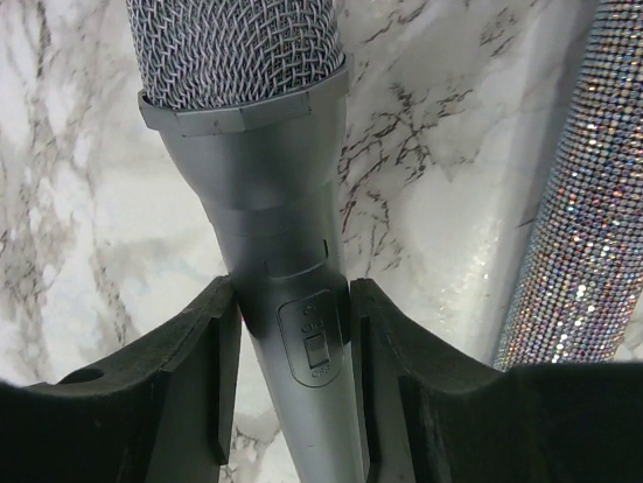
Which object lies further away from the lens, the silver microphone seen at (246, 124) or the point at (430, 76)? point at (430, 76)
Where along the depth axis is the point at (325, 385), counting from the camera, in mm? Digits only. 145
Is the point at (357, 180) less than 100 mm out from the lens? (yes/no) No
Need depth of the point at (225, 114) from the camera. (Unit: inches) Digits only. 3.5
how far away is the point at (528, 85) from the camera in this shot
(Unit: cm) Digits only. 16.6
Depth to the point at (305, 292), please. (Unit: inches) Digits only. 4.9
